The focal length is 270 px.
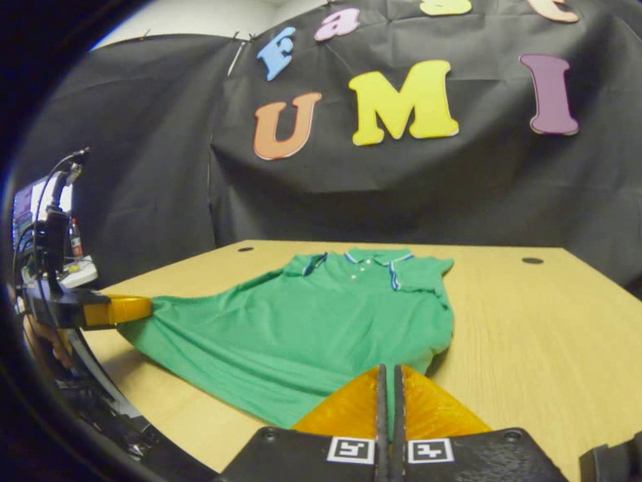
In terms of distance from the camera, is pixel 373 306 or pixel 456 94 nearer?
pixel 373 306

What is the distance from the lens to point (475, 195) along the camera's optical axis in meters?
0.643

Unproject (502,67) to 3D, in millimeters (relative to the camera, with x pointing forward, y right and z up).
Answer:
(453, 456, 592)

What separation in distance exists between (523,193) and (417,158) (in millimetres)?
333

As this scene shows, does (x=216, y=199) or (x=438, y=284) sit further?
(x=216, y=199)

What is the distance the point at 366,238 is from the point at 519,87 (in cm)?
74.5

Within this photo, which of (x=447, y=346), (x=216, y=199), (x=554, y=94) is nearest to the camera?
(x=447, y=346)

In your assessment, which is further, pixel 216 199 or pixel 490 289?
pixel 216 199

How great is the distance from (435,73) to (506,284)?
2.344 ft

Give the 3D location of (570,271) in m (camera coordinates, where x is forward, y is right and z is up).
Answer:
(0.365, 0.521, -0.071)

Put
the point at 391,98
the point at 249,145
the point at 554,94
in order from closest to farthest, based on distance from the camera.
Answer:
the point at 554,94 → the point at 391,98 → the point at 249,145

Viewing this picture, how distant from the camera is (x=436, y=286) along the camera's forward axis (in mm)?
421

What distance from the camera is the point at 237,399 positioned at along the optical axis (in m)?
0.216

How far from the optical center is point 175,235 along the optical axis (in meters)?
1.015

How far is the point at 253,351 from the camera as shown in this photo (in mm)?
302

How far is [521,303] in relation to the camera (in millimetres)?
311

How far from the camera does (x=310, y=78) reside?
87.2 centimetres

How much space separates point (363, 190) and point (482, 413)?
77.0cm

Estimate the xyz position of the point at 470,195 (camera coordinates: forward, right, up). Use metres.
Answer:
(0.652, 0.418, 0.155)

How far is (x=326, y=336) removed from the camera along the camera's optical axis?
33.2 cm

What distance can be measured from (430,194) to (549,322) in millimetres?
558

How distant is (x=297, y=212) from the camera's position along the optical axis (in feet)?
3.282

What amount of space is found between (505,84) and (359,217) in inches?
26.60
